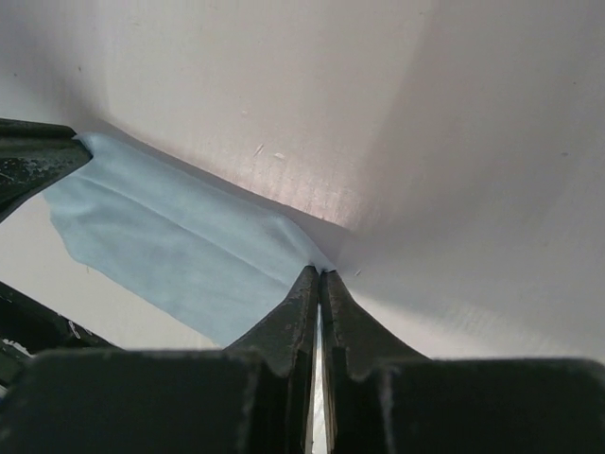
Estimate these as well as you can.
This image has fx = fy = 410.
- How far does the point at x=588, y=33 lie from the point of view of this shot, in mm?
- about 100 mm
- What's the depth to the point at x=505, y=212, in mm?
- about 122 mm
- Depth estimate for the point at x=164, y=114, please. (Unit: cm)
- about 15.8 cm
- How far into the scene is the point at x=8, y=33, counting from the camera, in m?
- about 0.174 m
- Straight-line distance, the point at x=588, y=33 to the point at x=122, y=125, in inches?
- about 6.4 in
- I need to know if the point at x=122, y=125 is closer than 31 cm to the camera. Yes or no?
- yes
